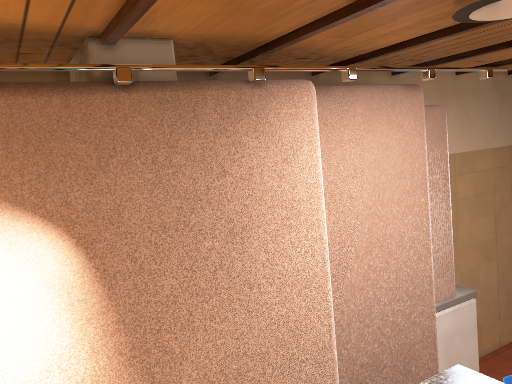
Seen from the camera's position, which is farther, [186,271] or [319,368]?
[319,368]

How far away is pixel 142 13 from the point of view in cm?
140.3

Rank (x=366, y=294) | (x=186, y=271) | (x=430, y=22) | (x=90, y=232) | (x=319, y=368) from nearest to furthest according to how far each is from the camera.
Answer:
(x=90, y=232) → (x=186, y=271) → (x=430, y=22) → (x=319, y=368) → (x=366, y=294)

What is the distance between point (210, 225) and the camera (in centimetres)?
192.5

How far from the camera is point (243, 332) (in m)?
2.03

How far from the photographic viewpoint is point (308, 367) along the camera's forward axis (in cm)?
222.3

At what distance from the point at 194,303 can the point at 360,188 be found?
4.093 feet

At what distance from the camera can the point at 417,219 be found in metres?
2.90

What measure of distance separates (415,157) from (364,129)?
0.47m

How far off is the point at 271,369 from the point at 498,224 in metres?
3.18

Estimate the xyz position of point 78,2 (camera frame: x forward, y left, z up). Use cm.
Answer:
(136.7, 54.0, 57.7)

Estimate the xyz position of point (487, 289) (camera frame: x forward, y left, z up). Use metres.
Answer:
(4.249, -2.191, -0.923)

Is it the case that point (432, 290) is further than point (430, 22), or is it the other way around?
point (432, 290)

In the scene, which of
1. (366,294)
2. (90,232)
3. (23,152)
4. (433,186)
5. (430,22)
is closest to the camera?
(23,152)

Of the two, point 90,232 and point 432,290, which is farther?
point 432,290

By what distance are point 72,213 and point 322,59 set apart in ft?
5.80

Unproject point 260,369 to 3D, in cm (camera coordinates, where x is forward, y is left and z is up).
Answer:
(208.2, -2.1, -82.3)

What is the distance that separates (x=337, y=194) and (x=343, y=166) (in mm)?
165

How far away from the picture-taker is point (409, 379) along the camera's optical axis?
2.92 metres

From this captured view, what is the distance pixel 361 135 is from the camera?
103.50 inches

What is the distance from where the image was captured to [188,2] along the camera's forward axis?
146.2 cm

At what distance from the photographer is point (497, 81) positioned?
13.765 ft

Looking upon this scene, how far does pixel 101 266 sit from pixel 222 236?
0.52 m
